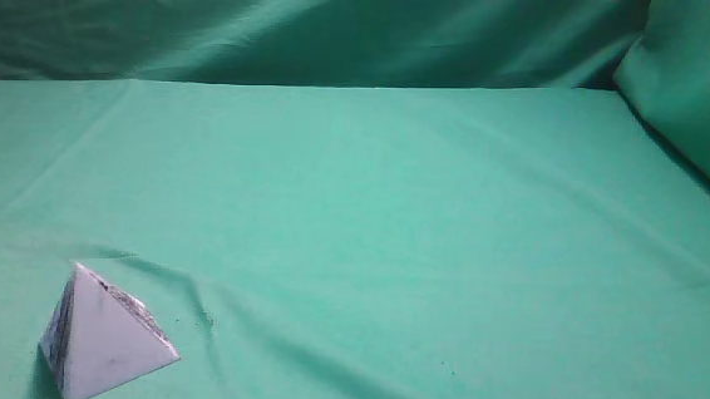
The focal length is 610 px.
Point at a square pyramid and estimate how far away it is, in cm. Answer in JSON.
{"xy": [99, 339], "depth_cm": 31.5}
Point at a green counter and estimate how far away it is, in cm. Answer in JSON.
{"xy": [476, 251], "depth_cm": 40.7}
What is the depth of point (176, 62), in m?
0.72
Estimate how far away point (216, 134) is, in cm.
58.0
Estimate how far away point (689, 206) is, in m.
0.44
